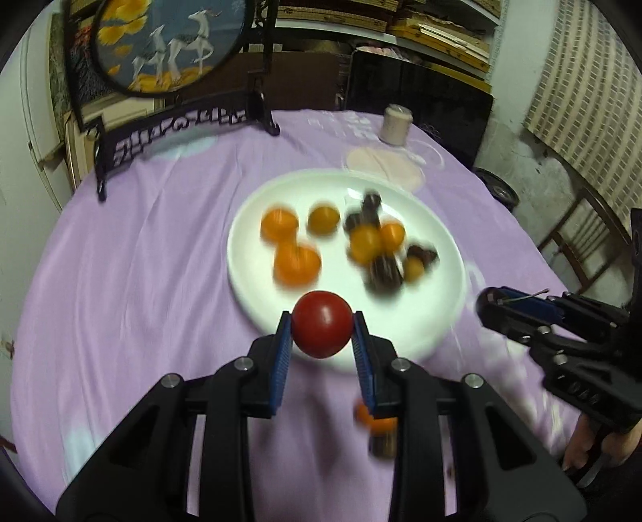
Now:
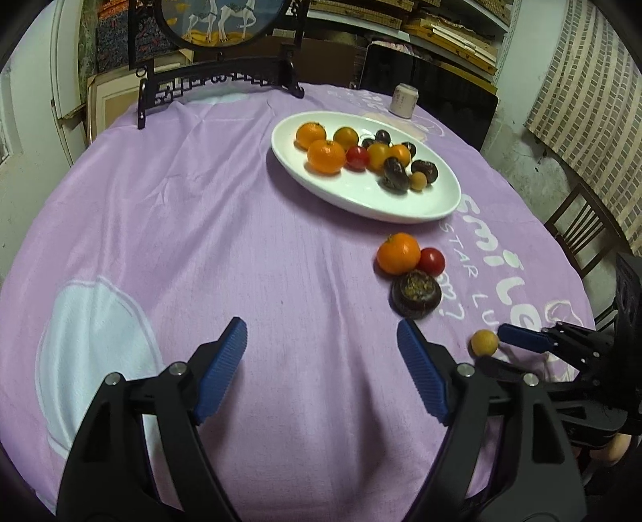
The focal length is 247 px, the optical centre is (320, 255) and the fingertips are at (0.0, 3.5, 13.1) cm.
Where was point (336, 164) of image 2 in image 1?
[308, 275]
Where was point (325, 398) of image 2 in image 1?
out of view
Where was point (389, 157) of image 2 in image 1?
[377, 253]
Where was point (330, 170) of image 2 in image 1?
[302, 281]
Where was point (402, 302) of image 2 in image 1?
[380, 455]
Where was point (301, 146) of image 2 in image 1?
[268, 238]
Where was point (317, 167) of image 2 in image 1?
[286, 281]
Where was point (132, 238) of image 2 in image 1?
[108, 378]
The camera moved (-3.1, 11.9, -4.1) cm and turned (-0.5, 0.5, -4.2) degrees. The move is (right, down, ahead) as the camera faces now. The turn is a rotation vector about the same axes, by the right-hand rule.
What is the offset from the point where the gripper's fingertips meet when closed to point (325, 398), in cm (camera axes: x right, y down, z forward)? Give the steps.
Same point in image 1: out of view, so can't triangulate
Estimated depth ≈ 13.6 cm
Right of the camera ≈ 0.3 cm
Down from the camera ≈ 9.0 cm
Offset = (right, down, depth) - fingertips = (0.3, 9.0, 13.6) - (0.0, 3.5, 13.1) = (0.3, 5.5, 0.5) cm
If I closed now, would that point be between the fingertips? no
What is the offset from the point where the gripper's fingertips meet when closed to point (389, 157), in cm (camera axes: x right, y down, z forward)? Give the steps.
Same point in image 1: (377, 253)
Lens distortion: too large to triangulate
Estimated depth ≈ 29.3 cm
Right of the camera ≈ 8.8 cm
Down from the camera ≈ -12.6 cm
Offset = (right, down, depth) - fingertips = (8.8, -12.6, 29.3) - (0.0, 3.5, 13.1) = (8.8, -16.1, 16.2) cm
If I closed now, would that point be between the fingertips? no
